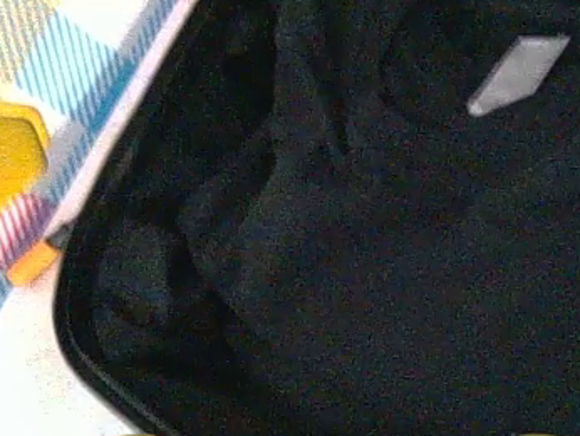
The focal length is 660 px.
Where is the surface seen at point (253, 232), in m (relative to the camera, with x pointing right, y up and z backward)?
(-0.019, -0.008, -0.353)

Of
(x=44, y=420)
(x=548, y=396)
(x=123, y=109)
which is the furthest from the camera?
(x=123, y=109)

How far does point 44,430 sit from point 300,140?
345mm

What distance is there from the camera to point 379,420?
290mm

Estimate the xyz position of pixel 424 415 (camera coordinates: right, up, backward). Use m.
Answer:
(0.057, -0.083, -0.275)

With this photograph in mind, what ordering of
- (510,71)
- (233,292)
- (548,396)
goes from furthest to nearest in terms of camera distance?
(233,292) → (510,71) → (548,396)

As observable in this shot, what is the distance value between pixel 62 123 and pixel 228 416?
0.484 meters

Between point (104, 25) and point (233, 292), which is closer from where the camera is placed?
point (233, 292)

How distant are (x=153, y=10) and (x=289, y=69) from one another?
0.424 metres

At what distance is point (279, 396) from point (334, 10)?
8.19 inches

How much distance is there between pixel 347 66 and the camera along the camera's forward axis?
345mm

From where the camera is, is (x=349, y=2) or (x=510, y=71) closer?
(x=510, y=71)

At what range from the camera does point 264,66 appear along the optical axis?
0.405 m

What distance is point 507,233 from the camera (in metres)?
0.268

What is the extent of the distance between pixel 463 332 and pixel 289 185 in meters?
0.122

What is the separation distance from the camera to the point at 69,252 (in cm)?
37.0

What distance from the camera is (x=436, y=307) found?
0.281 metres

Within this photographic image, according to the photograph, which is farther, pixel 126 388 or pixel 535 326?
pixel 126 388

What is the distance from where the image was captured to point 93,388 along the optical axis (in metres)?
0.318

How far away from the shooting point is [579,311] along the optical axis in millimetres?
246

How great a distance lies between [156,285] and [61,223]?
1.017 feet

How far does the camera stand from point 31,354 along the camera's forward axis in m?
0.589

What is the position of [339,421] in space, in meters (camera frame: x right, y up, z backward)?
(0.023, -0.095, -0.307)
